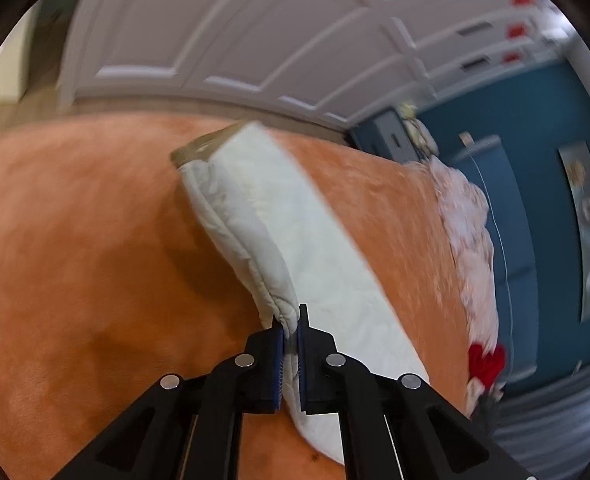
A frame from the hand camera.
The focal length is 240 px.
Question: What is the depth value of pixel x=198, y=351 in cm? Say it as you would aloud.
Answer: Twelve centimetres

Question: Work out how far pixel x=482, y=266 is from the camera's viewpoint. (in cm) Say it as you would aloud.
Answer: One hundred four centimetres

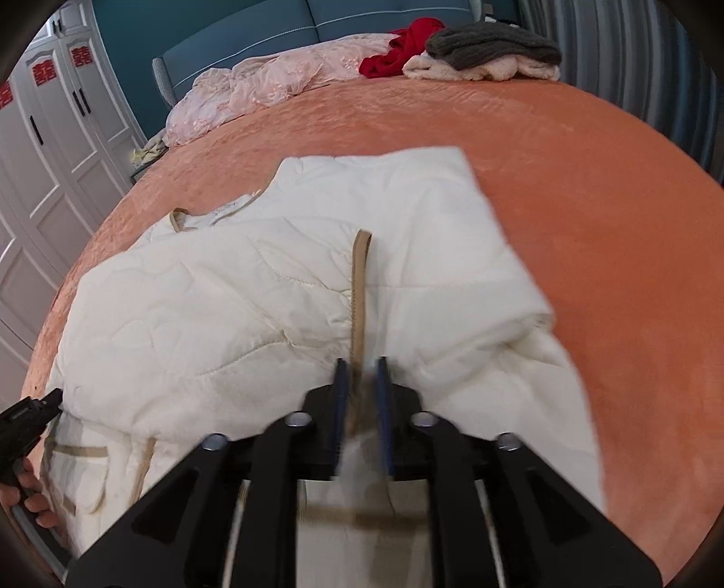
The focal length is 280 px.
Question: What is the depth value of pixel x=319, y=143 in cm? Say it as you would aloud.
Answer: Forty centimetres

Question: Work out how far pixel x=213, y=234 is from the camera's viewpoint. (in cm) Say it as you would aloud.
Answer: Seventeen centimetres

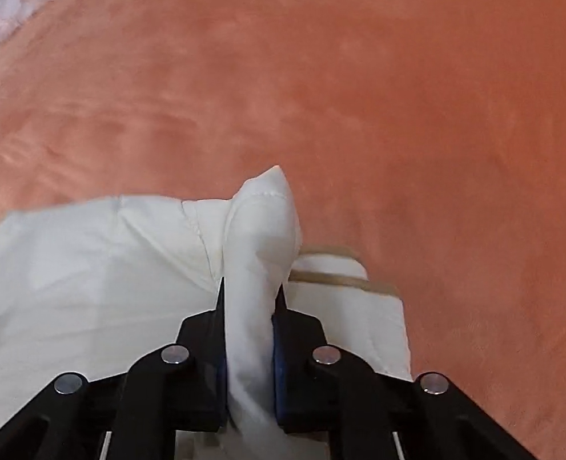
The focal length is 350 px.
Question: What is the depth value of pixel x=369, y=142 in cm? Say it as you would aloud.
Answer: Twenty-three centimetres

Question: Work out how far pixel x=407, y=35 is from the camera's viewpoint. (in cm) Say it as you would aloud.
Answer: Twenty-seven centimetres

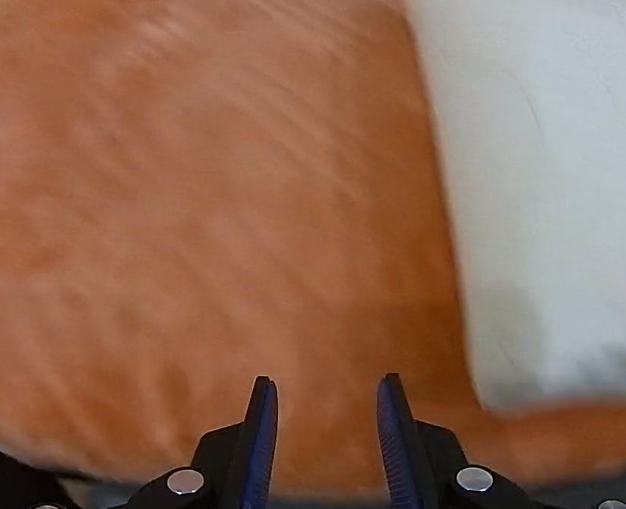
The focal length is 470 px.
Question: What is the depth value of pixel x=211, y=231 in cm? Say it as you would aloud.
Answer: Twenty-three centimetres

Question: Work out how far pixel x=257, y=157 is from the camera's viewpoint. (in cm) Say it as you would aloud.
Answer: Twenty-six centimetres

